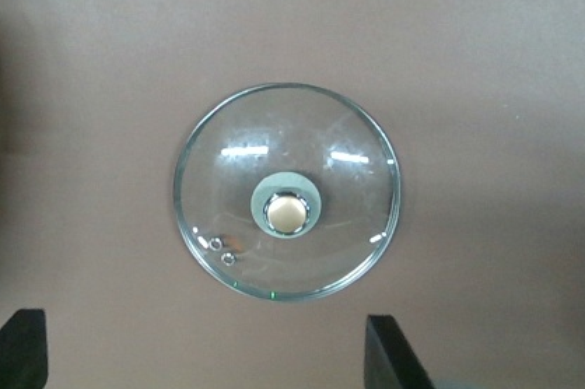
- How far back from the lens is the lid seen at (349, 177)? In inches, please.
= 22.5
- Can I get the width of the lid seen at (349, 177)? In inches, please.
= 9.5
